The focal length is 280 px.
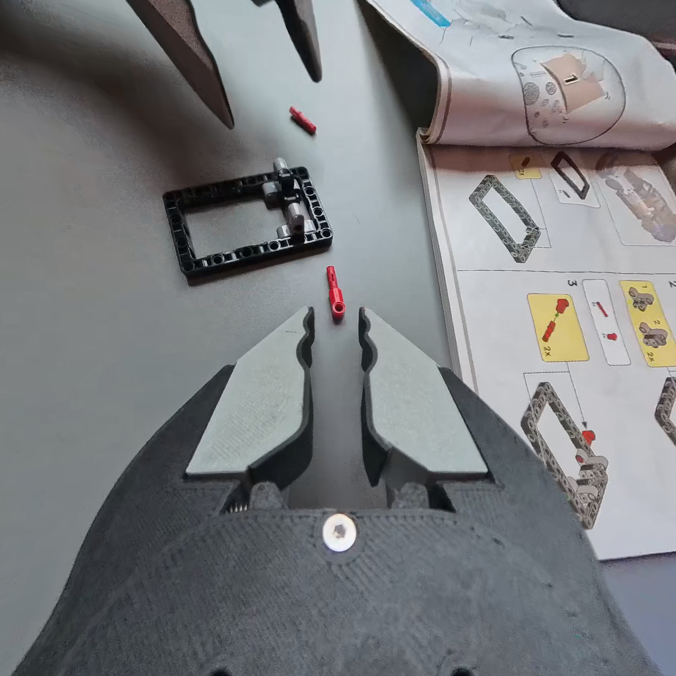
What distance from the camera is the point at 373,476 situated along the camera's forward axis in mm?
78

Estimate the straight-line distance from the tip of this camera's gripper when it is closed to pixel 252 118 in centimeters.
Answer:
16.0

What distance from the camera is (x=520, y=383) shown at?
0.158m

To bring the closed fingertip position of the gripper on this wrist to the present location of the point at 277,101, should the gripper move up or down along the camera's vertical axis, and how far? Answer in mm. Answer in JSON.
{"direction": "up", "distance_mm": 158}

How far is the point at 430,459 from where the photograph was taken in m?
0.066

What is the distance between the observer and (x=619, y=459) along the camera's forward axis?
0.151 metres

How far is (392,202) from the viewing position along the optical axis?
0.627ft

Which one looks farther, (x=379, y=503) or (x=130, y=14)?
(x=130, y=14)

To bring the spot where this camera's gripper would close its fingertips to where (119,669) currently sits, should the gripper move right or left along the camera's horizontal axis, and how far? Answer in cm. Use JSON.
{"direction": "left", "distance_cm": 2.8}

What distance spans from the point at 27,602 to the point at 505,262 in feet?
0.934

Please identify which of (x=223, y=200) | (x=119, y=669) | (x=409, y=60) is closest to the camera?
(x=119, y=669)

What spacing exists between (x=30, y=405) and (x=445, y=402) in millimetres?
185

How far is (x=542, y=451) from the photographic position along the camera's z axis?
0.149 metres

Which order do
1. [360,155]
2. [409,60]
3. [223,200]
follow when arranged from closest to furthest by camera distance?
[223,200], [360,155], [409,60]

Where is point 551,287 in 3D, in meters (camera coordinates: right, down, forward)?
(0.134, -0.032, 0.178)

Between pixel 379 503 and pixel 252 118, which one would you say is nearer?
pixel 379 503

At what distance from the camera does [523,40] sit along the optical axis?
0.206 metres

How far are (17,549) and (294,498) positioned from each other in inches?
4.52

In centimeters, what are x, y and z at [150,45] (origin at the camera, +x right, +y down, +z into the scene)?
(-13.8, -21.6, 21.0)

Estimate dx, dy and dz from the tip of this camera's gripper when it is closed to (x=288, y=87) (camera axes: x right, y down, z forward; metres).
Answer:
(-0.036, -0.173, 0.059)

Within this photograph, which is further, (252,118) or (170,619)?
(252,118)

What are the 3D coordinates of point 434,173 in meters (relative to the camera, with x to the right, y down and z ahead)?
(0.066, -0.113, 0.194)

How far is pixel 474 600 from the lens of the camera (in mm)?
42

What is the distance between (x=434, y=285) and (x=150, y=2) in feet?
0.613

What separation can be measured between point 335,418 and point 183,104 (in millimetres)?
235

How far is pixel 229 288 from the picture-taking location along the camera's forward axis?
16.2 centimetres

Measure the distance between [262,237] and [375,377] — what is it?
125 mm
